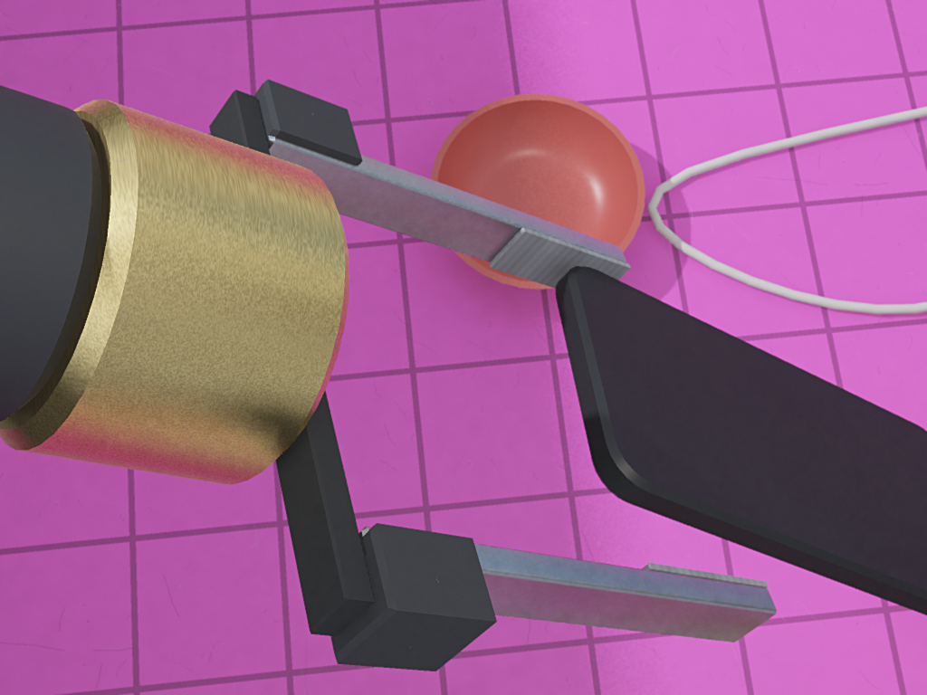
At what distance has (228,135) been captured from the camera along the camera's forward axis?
27.7 centimetres

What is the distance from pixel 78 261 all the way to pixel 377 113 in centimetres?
41.2

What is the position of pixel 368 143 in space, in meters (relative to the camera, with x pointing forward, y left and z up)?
(0.594, 0.042, 0.091)

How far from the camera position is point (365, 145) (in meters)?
0.594

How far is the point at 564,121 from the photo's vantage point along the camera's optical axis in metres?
0.582

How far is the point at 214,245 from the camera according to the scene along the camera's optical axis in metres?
0.209

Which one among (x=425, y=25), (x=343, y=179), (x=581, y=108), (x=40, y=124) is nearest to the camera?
(x=40, y=124)

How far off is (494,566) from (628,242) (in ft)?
1.108

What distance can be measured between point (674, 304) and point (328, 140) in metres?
0.312

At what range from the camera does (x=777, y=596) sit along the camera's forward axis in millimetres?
531

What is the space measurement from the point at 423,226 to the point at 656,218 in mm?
289

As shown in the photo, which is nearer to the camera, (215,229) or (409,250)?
(215,229)

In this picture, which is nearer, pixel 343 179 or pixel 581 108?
pixel 343 179

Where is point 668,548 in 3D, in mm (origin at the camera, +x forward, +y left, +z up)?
(537, -82, -81)

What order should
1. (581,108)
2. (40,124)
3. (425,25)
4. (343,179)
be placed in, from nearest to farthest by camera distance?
(40,124), (343,179), (581,108), (425,25)

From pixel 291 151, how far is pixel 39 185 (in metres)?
0.088

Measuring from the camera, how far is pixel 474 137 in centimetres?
57.8

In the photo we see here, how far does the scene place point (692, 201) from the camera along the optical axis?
0.587 metres

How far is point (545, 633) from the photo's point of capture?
0.525m

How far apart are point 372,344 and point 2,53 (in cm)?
22.0

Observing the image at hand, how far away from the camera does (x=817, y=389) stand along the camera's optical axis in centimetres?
36.4

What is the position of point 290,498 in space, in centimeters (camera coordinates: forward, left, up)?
(22.8, 3.0, -2.6)

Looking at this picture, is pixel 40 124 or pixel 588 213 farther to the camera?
pixel 588 213
